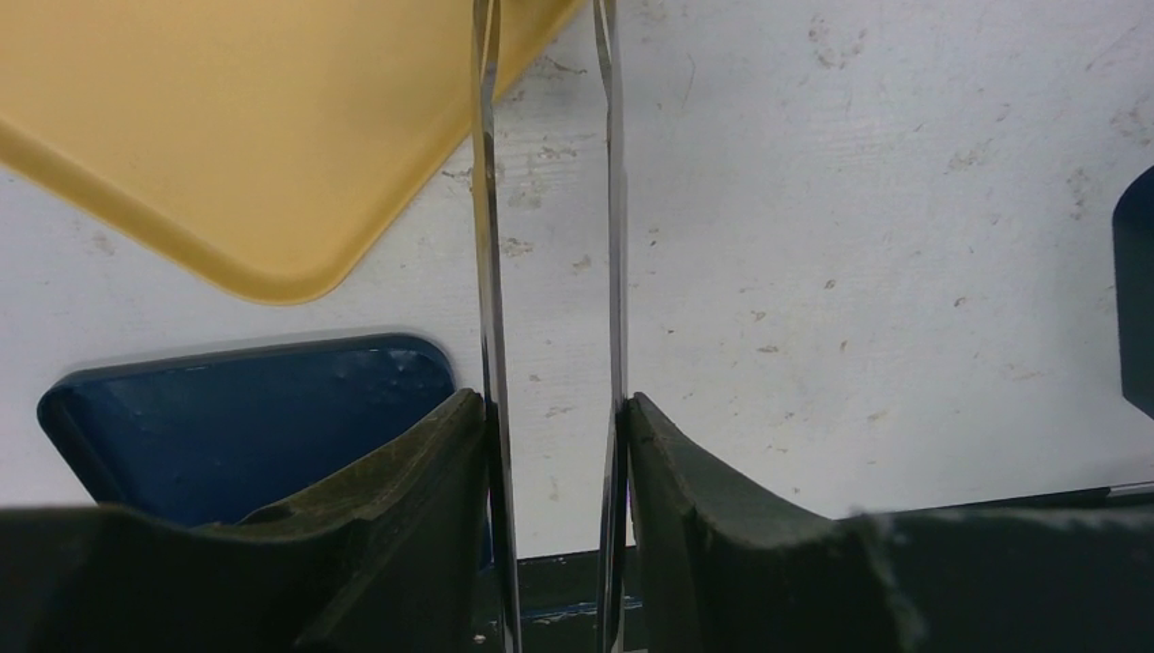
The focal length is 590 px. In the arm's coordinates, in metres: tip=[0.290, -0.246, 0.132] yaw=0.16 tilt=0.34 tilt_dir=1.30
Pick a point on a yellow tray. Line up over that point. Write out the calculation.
Yellow tray: pixel (246, 125)
Where the gripper would land: (523, 219)
Gap right in the picture ≈ -0.098 m
Gap up in the picture ≈ 0.043 m
Picture right, in the arm's axes = (cos(yaw), sin(yaw)) = (cos(0.16), sin(0.16)) = (0.987, 0.159)
Picture up, in the arm's axes = (-sin(yaw), cos(yaw)) = (-0.159, 0.987)
Move = gap right * picture right + gap up * picture up = -0.098 * (0.987, 0.159) + 0.043 * (-0.159, 0.987) = (-0.104, 0.027) m
Goal = tip + move = (0.290, -0.246) + (-0.104, 0.027) = (0.186, -0.219) m
Length of the move = sqrt((-0.104)^2 + 0.027^2) = 0.107 m
Lined up to begin with (within 0.02 m)? 0.107 >= 0.02, so no
